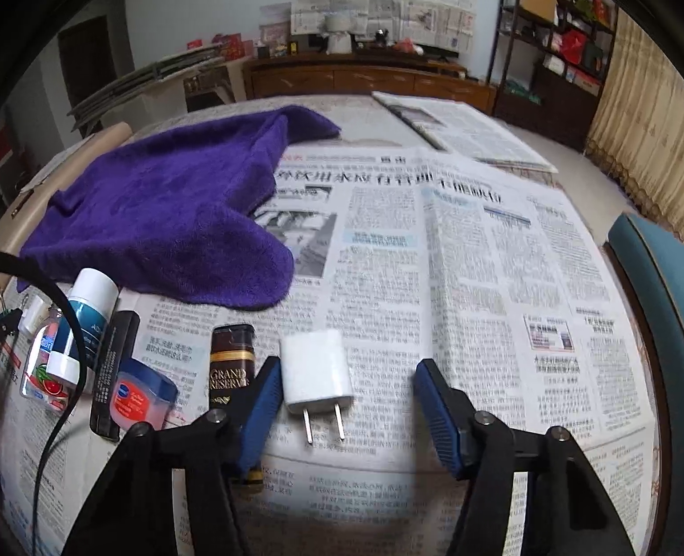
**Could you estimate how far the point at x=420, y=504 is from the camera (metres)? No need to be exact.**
About 0.08 metres from the camera.

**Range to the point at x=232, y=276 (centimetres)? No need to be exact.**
Estimated at 14 centimetres.

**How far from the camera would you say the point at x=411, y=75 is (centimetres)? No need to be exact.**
147 centimetres or so.

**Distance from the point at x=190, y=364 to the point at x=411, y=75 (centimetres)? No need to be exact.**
About 205 centimetres.

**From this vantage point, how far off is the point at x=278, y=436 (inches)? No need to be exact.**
Roughly 4 inches from the viewpoint.

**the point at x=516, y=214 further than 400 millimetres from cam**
No

